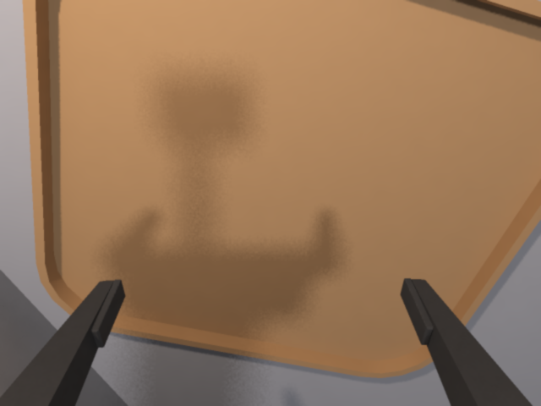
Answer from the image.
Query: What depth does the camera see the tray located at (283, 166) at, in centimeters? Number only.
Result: 24.1
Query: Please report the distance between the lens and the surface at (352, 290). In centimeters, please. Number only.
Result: 29.0
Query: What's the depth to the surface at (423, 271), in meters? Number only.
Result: 0.281
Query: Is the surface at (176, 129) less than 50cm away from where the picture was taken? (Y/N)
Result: Y.
